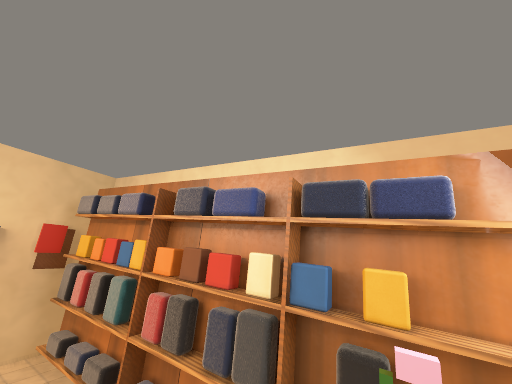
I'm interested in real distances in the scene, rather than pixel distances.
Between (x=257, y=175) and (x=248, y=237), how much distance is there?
0.605 meters

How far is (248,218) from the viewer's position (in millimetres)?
1807

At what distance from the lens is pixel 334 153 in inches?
92.74

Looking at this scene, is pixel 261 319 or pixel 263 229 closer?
pixel 261 319

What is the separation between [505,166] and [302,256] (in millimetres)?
1363

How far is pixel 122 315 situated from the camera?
7.870 feet

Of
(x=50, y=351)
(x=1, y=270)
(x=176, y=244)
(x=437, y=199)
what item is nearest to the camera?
(x=437, y=199)

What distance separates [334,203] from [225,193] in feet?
3.161

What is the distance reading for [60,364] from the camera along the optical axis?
102.82 inches

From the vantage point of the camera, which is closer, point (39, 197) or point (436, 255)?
point (436, 255)

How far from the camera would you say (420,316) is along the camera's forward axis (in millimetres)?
1311

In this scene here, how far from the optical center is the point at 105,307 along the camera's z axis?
97.73 inches

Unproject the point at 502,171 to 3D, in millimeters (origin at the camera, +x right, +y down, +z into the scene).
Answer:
(1455, -121, 1297)

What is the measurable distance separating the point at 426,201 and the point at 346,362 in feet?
3.376

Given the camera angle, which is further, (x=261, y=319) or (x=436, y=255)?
(x=261, y=319)

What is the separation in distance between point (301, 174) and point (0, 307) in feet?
14.917

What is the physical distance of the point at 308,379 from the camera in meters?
1.511

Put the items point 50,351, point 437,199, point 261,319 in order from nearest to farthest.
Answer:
point 437,199
point 261,319
point 50,351

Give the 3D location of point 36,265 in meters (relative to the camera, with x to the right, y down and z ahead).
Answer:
(-3.418, 1.145, 3.423)

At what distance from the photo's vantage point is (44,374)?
118.16 inches

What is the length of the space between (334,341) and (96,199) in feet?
11.502

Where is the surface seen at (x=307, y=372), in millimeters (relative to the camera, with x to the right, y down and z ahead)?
(357, 1252, 1525)

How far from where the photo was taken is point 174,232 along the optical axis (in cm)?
254.4
